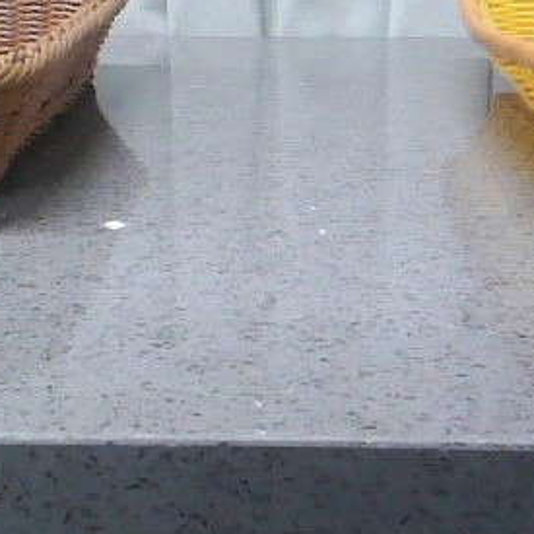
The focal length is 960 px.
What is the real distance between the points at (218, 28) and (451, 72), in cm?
20.8
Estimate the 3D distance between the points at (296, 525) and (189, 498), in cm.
3.0
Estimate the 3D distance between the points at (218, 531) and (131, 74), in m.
0.659
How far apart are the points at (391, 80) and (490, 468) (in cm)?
65.7
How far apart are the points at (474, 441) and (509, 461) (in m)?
0.010
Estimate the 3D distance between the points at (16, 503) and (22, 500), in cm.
0.2
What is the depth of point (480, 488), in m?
0.254
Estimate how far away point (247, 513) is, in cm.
26.0
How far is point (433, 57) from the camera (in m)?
0.835
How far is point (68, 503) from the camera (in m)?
0.259
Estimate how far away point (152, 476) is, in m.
0.255
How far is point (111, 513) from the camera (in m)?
0.260
